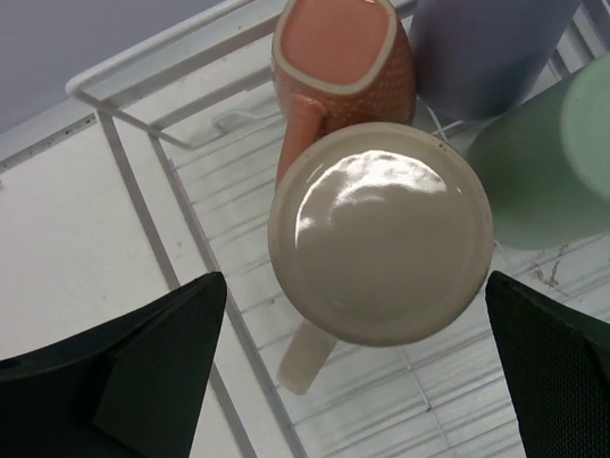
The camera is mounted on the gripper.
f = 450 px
Q: Rejecting the object shown higher in the frame, which of the cream mug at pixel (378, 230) or the light green cup would be chosen?
A: the cream mug
Q: A crop window starts centred on the image; to bring it closer to the light green cup, should it slide left or right?
A: right
Q: Wedging a spacer between the cream mug and the light green cup, should it be placed just right or left of the cream mug in the image?
A: right
